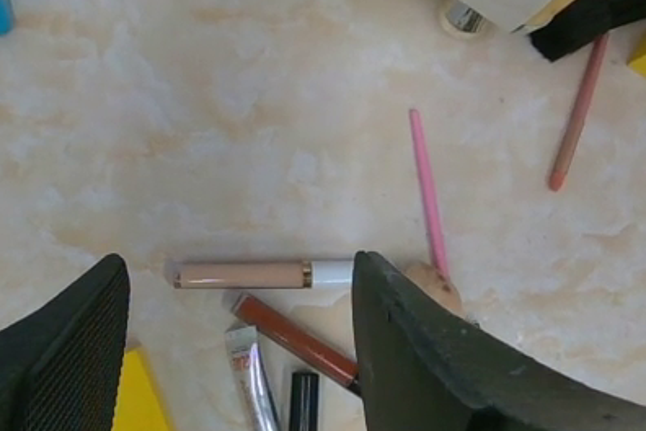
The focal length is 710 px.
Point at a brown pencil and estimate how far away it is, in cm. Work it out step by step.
Location: (575, 113)
Edge pixels: (553, 191), (605, 34)
Apparent size = √((605 - 553)² + (191 - 34)²) = 165 px
True size ≈ 8.7 cm
Depth = focal length · true size / apparent size = 710 · 8.7 / 165 = 37.4 cm
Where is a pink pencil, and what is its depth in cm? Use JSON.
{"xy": [426, 186], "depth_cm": 35.3}
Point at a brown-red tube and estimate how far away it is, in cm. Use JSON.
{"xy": [296, 343], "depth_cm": 33.2}
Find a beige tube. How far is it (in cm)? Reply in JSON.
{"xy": [256, 273], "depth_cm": 33.7}
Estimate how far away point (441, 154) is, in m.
0.36
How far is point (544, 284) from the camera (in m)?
0.35
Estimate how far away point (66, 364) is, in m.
0.10
